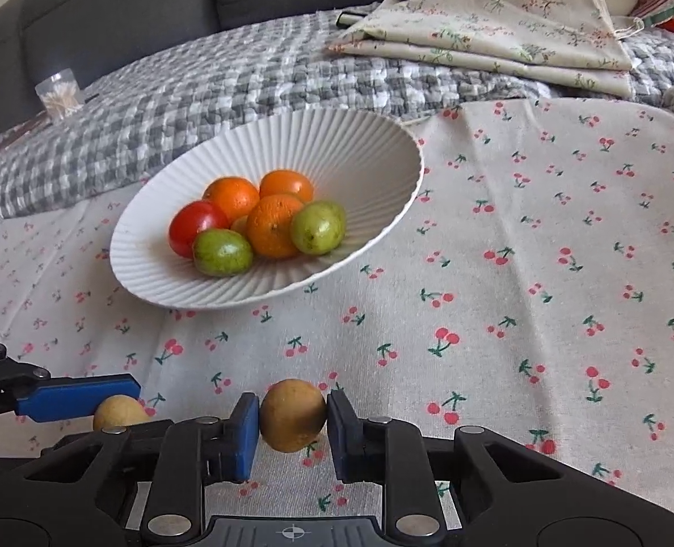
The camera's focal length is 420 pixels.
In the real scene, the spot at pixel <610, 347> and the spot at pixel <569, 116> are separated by 213 mm, point to point.
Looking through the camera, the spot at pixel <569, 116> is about 293 mm away.
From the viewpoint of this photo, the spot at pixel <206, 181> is 323 mm away.
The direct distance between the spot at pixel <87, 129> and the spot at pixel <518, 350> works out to 512 mm.
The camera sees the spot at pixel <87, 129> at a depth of 436 mm.
